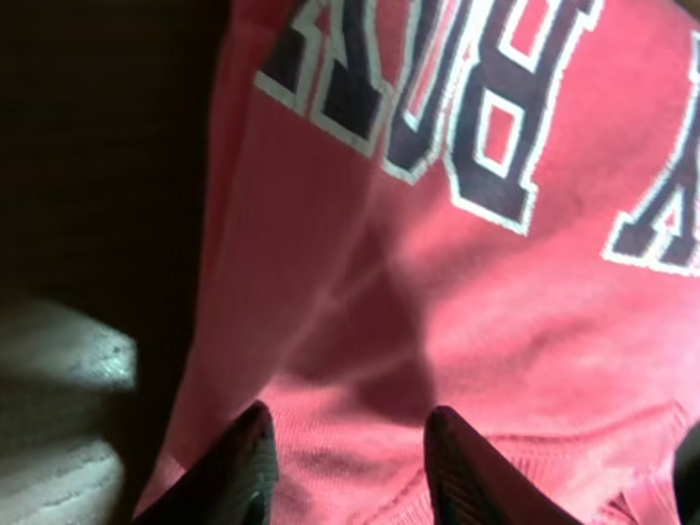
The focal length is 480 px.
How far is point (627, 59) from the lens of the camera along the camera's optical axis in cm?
12.2

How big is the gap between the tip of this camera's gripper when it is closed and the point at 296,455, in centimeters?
2.5

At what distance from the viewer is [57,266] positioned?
7.1 centimetres

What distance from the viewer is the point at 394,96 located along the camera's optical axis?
0.289 ft

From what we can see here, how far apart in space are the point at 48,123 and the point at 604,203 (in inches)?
5.52

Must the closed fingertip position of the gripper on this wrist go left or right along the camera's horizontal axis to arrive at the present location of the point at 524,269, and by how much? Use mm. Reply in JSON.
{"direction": "right", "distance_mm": 49}

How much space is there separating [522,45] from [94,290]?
98mm

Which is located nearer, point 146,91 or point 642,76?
point 146,91

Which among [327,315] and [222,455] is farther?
[327,315]

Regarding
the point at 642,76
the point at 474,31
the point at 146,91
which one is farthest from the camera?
the point at 642,76

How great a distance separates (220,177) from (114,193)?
0.016m

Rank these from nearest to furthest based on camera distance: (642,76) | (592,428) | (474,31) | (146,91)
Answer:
1. (146,91)
2. (474,31)
3. (642,76)
4. (592,428)

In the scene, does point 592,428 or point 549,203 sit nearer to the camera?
point 549,203

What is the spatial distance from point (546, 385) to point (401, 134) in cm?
11.3

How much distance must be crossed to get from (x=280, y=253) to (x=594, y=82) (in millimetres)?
92

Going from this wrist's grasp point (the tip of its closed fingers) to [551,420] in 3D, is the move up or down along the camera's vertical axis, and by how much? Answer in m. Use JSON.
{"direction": "down", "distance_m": 0.025}

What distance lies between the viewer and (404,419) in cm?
12.4

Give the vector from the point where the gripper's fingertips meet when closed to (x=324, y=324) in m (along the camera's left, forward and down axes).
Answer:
(0.005, 0.006, -0.021)

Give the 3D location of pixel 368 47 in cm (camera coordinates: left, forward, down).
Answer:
(-0.3, 8.1, -3.7)

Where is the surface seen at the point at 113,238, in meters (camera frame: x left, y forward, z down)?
(0.037, 0.074, -0.004)

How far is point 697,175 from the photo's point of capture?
0.161 meters

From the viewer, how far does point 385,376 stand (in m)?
0.116

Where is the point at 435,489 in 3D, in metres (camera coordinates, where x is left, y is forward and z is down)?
(-0.015, 0.086, 0.041)

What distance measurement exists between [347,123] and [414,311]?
49 mm

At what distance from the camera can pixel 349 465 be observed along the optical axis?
0.123 meters

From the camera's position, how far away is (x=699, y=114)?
14.8 cm

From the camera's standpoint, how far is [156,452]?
94 mm
